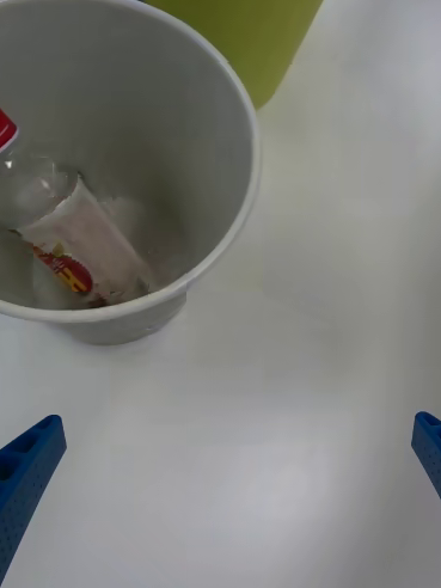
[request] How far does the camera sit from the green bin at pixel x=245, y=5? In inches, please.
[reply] 15.0 inches.
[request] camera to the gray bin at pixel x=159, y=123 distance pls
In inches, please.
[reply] 14.6 inches.
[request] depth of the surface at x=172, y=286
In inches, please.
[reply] 9.6 inches.
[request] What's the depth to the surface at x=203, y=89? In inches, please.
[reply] 12.3 inches.
